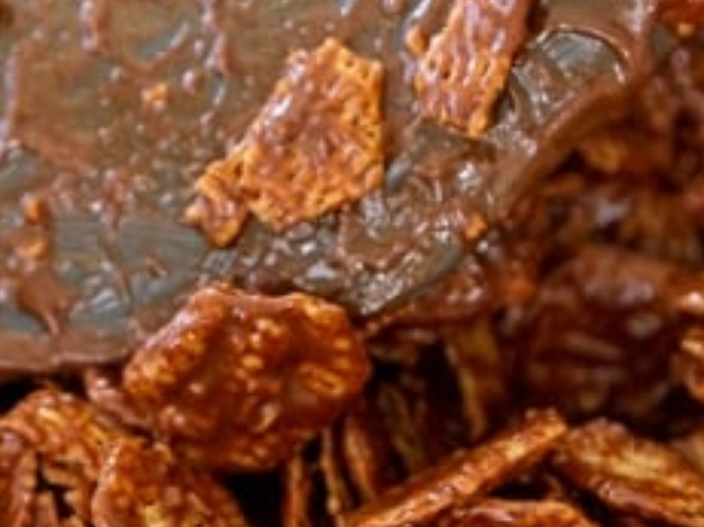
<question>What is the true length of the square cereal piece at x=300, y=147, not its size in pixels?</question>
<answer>Somewhere around 0.8 in.</answer>
